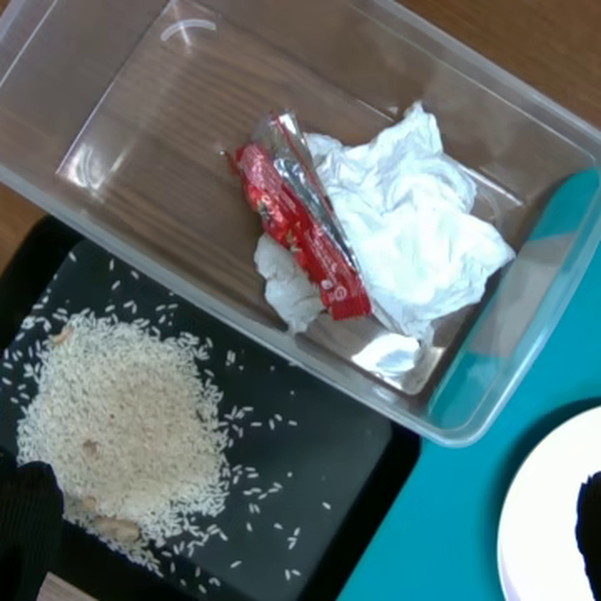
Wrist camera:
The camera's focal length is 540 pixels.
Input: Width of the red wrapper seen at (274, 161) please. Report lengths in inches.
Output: 1.5 in.
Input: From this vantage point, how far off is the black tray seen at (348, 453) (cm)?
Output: 36.3 cm.
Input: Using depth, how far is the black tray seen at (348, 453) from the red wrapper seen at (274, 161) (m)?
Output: 0.194 m.
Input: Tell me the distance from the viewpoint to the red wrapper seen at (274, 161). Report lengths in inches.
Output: 12.7 in.
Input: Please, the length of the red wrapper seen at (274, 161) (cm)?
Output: 12.3 cm.
